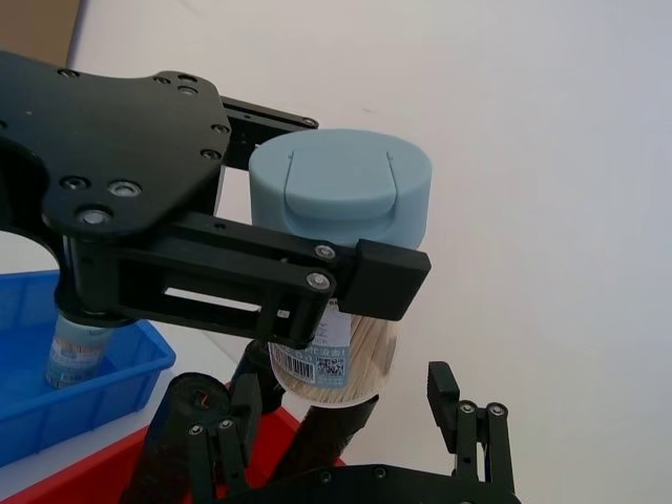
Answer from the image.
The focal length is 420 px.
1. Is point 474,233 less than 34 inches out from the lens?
yes
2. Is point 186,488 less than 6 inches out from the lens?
no
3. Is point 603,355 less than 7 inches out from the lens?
no
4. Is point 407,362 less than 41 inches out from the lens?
yes
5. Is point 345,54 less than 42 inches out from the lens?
yes
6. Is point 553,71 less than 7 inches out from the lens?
no
